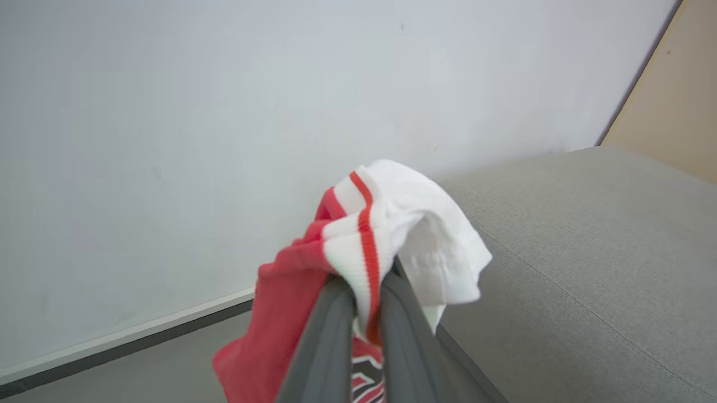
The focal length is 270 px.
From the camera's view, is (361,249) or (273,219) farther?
(273,219)

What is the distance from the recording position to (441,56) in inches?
22.47

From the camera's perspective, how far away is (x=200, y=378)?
1.717 ft

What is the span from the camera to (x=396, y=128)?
617 millimetres

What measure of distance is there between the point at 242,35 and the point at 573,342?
2.060ft

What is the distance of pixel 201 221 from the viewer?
486 millimetres

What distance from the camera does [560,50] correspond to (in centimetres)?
76.2

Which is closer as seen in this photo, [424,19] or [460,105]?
[424,19]

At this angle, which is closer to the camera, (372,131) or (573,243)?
(573,243)

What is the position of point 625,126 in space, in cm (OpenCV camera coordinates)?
(108.4, -35.8, 106.7)

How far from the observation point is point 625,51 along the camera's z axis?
0.966 m

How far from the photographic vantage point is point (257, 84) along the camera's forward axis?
41.4 cm

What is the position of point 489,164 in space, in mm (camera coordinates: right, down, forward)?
(435, -169, 917)

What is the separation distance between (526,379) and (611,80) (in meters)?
1.240

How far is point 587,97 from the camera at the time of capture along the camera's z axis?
40.21 inches

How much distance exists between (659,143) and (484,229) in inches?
41.76

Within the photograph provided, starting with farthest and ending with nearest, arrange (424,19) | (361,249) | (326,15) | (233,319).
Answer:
1. (233,319)
2. (424,19)
3. (326,15)
4. (361,249)

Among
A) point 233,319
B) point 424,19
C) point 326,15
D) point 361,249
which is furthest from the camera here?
point 233,319

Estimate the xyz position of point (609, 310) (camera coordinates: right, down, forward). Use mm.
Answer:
(340, 132, 358)

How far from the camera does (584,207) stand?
52.2 centimetres

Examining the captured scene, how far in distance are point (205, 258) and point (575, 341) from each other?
2.071 feet

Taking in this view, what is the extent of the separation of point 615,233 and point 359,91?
52.1 cm

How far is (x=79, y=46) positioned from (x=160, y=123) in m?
0.114
